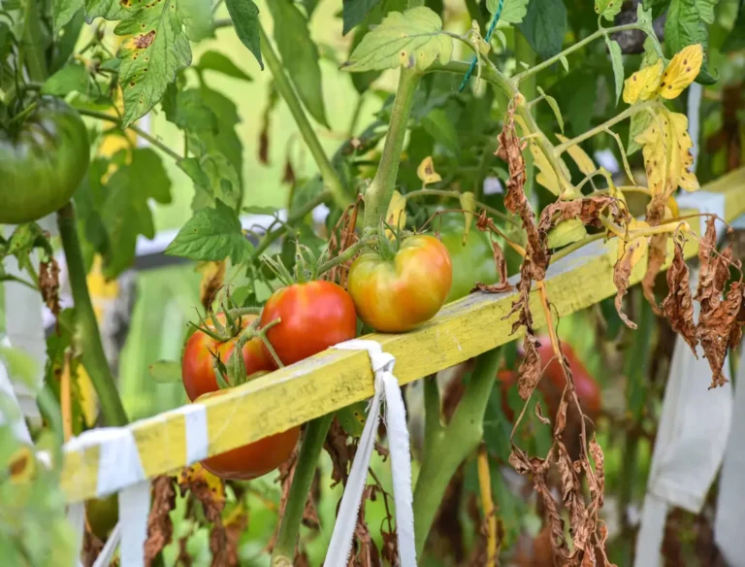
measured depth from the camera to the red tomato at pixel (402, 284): 85.2 centimetres
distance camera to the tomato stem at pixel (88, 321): 115.6 centimetres
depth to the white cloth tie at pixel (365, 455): 84.9 centimetres
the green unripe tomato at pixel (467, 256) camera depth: 101.7 centimetres
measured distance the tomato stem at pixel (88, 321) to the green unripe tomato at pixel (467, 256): 35.7 centimetres
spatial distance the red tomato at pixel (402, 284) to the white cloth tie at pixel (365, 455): 11.3 centimetres
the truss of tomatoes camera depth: 86.2 centimetres
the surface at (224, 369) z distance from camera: 85.5 centimetres
